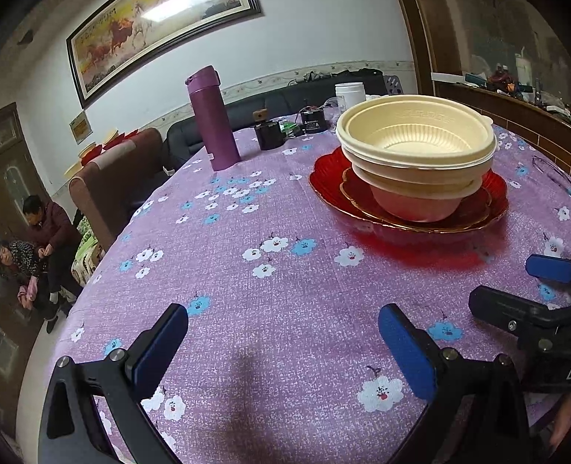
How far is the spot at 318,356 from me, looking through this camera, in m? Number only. 0.117
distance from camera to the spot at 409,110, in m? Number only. 0.198
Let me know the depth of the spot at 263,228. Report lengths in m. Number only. 0.245
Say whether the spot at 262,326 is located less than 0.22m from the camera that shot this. Yes.
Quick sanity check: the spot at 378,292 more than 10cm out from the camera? Yes.
